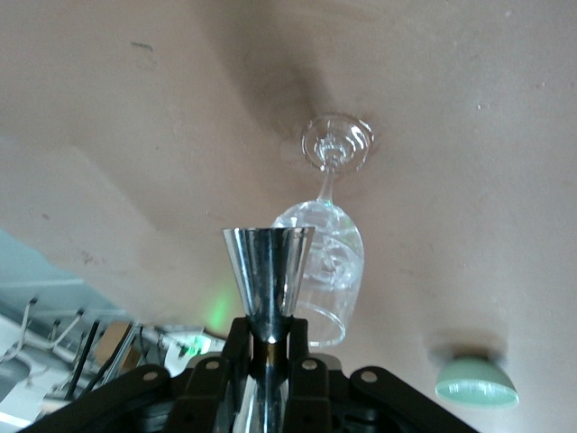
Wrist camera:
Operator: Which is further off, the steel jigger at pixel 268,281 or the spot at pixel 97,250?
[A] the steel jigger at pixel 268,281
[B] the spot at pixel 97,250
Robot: [B] the spot at pixel 97,250
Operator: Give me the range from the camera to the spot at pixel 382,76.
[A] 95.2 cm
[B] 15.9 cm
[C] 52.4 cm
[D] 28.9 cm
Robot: [D] 28.9 cm
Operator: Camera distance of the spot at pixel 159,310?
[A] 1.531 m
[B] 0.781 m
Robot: [B] 0.781 m
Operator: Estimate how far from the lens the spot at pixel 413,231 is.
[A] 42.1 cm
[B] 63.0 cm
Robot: [A] 42.1 cm
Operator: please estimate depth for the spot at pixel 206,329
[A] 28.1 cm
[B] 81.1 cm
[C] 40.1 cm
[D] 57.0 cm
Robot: [B] 81.1 cm
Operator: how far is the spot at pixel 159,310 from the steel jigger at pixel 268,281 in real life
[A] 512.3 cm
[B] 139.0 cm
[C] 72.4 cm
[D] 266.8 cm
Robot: [C] 72.4 cm
